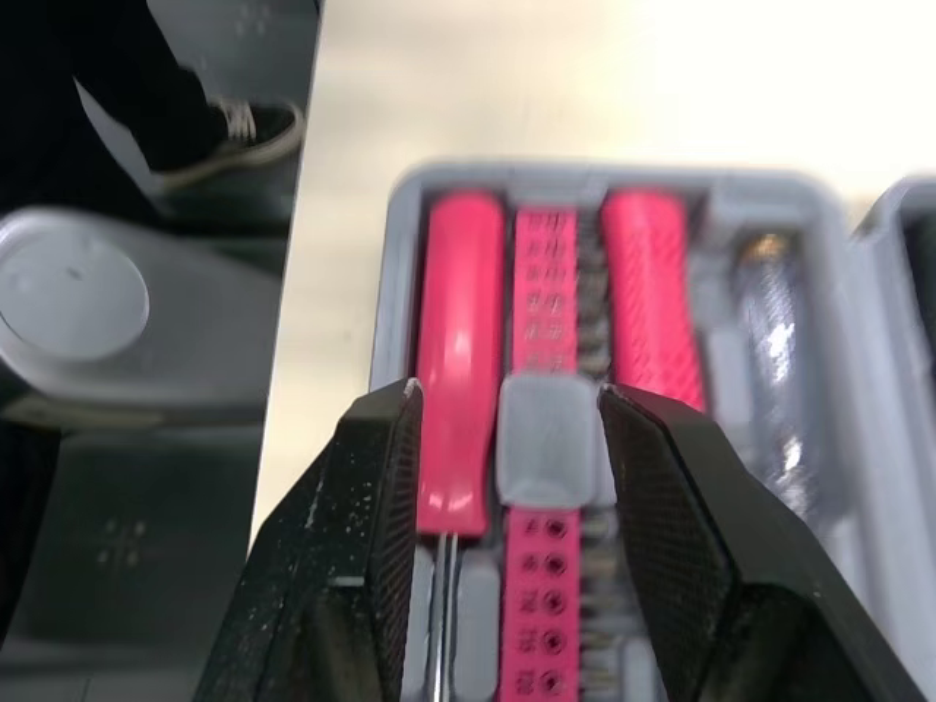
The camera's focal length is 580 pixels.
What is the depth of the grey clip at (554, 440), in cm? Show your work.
Real size ≈ 3.2 cm
Opposite edges: (554, 375), (554, 509)
Size in pixels = 509 − 375 = 134 px
Distance from the camera = focal length × real size / size in pixels = 580 × 3.2 / 134 = 13.9 cm
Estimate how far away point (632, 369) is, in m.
0.138
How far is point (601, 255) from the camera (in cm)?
15.4
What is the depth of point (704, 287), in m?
0.153
